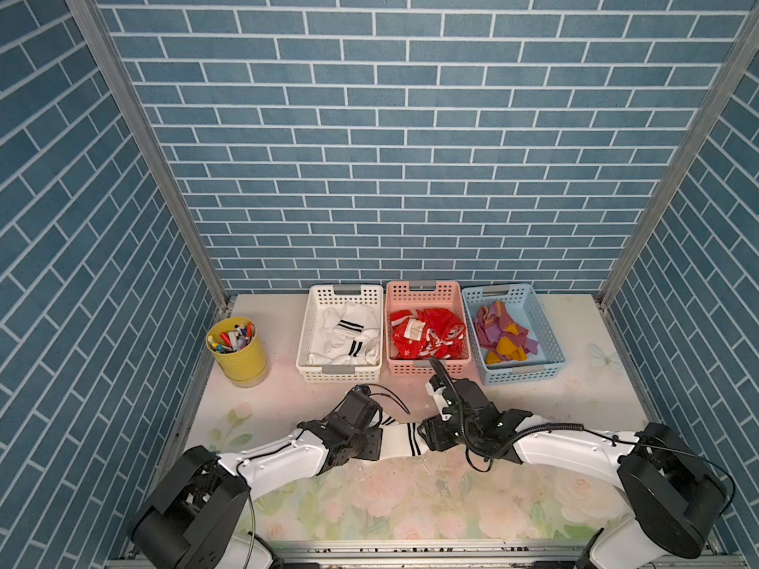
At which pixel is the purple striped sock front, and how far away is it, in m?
(503, 340), 1.045 m
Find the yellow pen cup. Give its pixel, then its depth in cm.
(233, 341), 96.4 cm
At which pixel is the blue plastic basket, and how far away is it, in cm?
(520, 301), 119.7 cm
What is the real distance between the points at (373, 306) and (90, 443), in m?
0.72
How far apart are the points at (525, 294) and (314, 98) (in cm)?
74.6
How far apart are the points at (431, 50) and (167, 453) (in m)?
1.05
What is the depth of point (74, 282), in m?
0.69
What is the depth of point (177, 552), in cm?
42.6
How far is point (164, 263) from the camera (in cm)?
97.9
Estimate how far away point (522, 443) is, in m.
0.61
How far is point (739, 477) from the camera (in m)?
0.79
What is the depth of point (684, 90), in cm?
82.9
